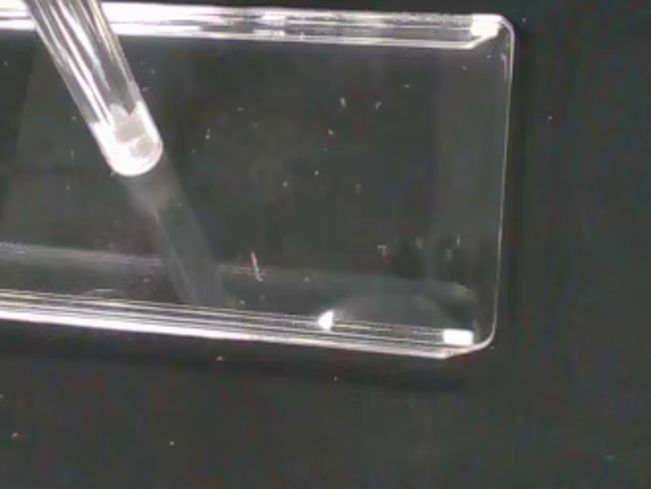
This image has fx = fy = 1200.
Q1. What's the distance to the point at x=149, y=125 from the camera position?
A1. 314 millimetres.

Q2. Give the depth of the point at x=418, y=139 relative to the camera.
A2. 324 millimetres.

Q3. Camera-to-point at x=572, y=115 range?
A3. 326 millimetres.

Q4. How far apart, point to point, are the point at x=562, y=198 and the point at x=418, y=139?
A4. 40 millimetres.

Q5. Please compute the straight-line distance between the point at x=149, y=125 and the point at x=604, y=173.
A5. 118 millimetres.

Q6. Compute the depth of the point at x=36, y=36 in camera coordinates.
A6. 350 millimetres.

